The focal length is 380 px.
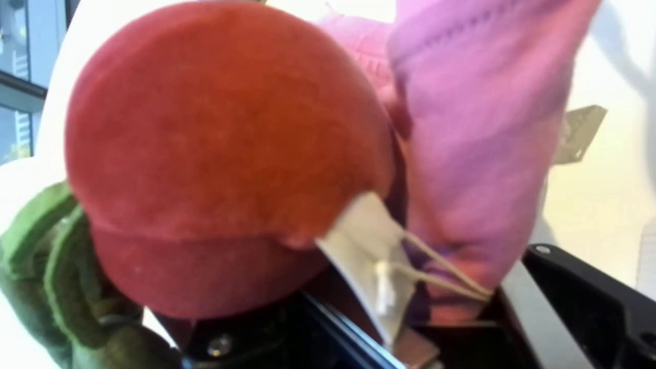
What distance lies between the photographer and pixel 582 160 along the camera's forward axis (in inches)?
11.20

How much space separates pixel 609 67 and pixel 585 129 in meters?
0.052

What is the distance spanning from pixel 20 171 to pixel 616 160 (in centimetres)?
54.8

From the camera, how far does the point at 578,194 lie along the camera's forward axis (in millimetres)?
282

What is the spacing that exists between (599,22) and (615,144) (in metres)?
0.098

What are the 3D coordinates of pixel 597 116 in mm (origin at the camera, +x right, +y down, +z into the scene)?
(203, -53, 286)

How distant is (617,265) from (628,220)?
0.034m

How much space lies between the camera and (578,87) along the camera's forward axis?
0.292 metres

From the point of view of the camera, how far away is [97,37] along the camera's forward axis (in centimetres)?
39.0

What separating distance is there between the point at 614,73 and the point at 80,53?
1.620 feet

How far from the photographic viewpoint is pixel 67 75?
39.9cm

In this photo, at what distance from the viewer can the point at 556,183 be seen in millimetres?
286

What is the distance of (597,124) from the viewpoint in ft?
0.937

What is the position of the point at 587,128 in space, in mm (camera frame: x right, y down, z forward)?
(196, -44, 287)

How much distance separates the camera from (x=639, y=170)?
0.905 feet

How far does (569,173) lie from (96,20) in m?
0.467

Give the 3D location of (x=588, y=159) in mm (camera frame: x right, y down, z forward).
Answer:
(194, -21, 284)

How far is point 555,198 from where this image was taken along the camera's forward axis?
0.285 m
